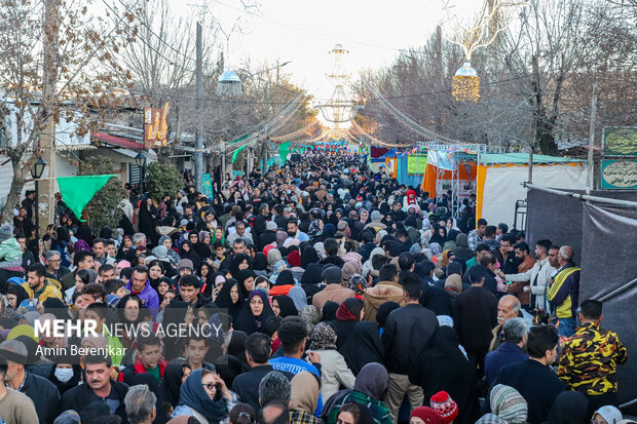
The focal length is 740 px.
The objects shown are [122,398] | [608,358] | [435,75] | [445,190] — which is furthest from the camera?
[435,75]

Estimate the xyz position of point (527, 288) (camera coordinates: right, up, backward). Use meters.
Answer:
(2.92, -1.08, -10.34)

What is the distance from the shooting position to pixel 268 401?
4.40 meters

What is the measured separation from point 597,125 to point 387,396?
9.51 metres

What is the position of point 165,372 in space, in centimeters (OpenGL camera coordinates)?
(-109, -114, -526)

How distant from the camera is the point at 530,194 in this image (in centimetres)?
1202

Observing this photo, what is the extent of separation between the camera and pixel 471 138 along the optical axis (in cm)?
3453

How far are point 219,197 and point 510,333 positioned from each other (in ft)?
56.8

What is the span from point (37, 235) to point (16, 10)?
4.41 metres

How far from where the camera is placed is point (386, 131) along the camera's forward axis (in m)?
52.6

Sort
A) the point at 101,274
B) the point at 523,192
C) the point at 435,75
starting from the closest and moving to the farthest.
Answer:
the point at 101,274 → the point at 523,192 → the point at 435,75

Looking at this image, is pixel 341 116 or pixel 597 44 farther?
pixel 341 116

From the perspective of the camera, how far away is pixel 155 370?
5605 mm

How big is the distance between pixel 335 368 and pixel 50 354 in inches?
86.7

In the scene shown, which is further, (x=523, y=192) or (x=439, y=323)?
(x=523, y=192)

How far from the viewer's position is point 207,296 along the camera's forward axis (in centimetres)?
947

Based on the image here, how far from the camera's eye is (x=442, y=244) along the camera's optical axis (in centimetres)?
1367

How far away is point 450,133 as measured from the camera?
38.5m

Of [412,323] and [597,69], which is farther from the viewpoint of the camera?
[597,69]

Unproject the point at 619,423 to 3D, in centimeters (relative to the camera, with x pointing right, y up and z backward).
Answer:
(182, -128, -448)

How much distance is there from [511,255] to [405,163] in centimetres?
2518

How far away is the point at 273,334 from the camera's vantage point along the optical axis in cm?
659

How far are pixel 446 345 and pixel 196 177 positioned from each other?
18854 millimetres
